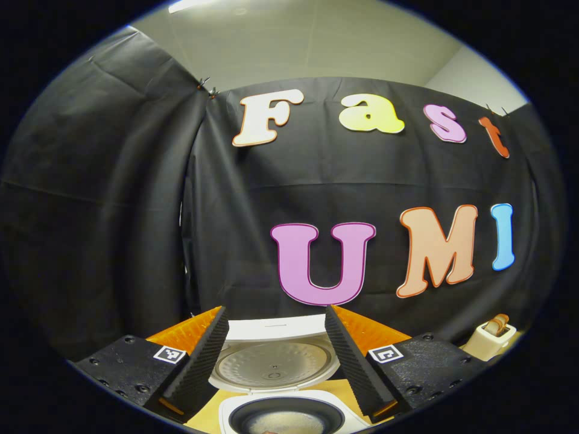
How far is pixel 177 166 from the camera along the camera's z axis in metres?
0.543

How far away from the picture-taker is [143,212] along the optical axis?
42.2 cm

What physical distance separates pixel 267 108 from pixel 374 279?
2.612 ft

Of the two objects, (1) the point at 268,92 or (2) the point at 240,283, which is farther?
(1) the point at 268,92

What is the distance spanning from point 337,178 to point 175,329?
1.845 ft

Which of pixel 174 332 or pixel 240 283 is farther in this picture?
pixel 240 283

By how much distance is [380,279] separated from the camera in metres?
0.490

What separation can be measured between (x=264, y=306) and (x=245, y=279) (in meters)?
0.115

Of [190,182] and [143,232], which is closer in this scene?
[143,232]

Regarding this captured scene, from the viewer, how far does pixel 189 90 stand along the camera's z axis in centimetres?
58.1

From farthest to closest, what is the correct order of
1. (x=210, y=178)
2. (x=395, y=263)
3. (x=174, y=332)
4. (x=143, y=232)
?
(x=210, y=178) > (x=395, y=263) > (x=143, y=232) > (x=174, y=332)

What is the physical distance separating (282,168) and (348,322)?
1.869 feet

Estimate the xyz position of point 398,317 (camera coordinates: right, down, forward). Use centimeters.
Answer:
(34.9, 35.7, 45.9)

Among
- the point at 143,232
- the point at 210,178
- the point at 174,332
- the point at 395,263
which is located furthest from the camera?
the point at 210,178

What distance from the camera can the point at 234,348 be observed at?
181 mm

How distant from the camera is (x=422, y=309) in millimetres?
440

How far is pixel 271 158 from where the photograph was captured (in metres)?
0.623

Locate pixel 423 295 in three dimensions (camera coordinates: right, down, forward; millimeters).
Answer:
(423, 274, 447)

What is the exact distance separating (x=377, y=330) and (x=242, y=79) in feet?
3.918

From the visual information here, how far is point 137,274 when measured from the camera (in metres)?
0.371

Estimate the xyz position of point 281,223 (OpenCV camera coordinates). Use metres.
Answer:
(-0.025, 0.024, 0.597)

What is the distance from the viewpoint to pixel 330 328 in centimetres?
11.6

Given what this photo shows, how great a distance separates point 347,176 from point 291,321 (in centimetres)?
47.8
